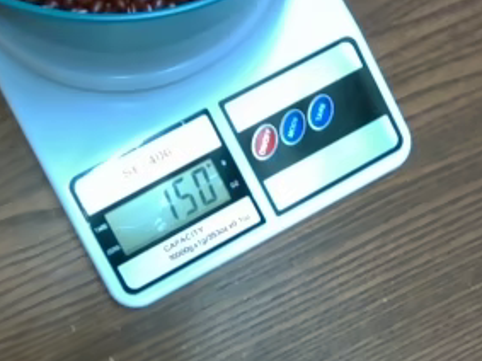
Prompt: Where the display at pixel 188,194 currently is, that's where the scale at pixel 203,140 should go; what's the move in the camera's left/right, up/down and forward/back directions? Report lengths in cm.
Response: Left 0.7 centimetres / down 2.3 centimetres / back 0.0 centimetres.

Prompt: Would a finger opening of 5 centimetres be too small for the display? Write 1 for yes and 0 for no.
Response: 0

